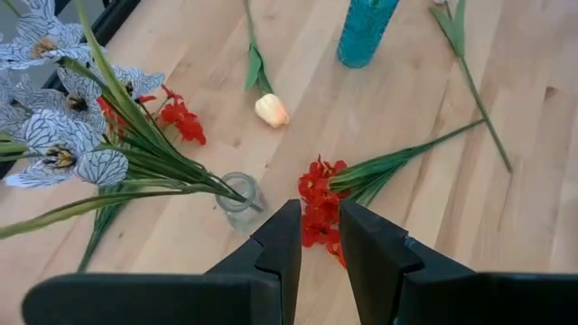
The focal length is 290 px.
The TCP reaches the blue vase @ <370, 23> after a tool-frame translation of 85 mm right, 97 mm up and 294 mm forward.
The broad green leaf @ <256, 62> is at a depth of 418 mm.
To bring the tool in line with the broad green leaf @ <256, 62>, nudge it left.
For the arm to point straight at the broad green leaf @ <256, 62>, its up/down shift in the gripper's own frame is 50 mm up.
